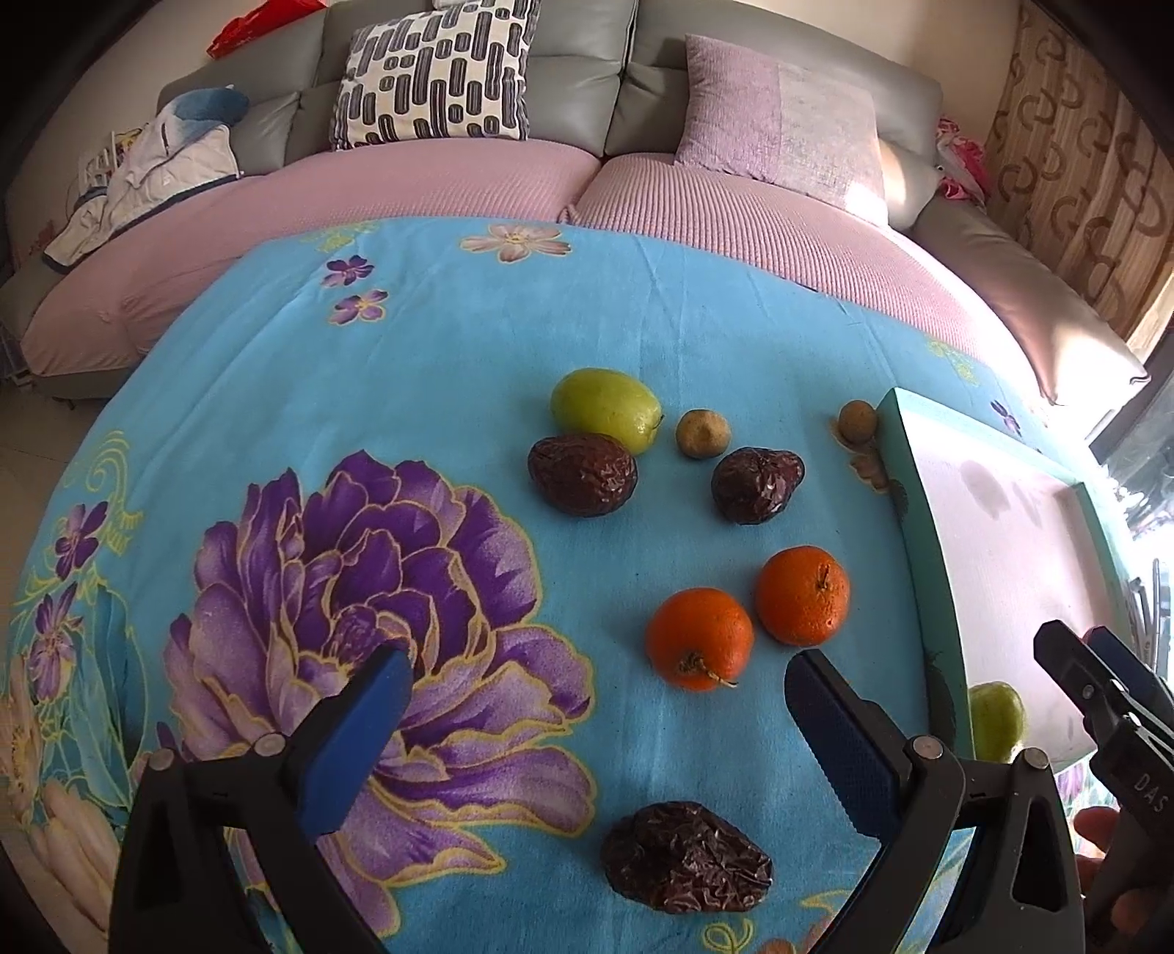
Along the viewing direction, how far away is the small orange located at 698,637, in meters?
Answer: Its depth is about 0.133m.
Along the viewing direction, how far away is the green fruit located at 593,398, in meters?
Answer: Its depth is about 0.185m.
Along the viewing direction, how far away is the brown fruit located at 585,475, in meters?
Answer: Its depth is about 0.166m.
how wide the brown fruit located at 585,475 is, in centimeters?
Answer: I'd say 4.1cm.
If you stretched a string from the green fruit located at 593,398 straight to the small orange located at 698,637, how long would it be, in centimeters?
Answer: 10.6cm
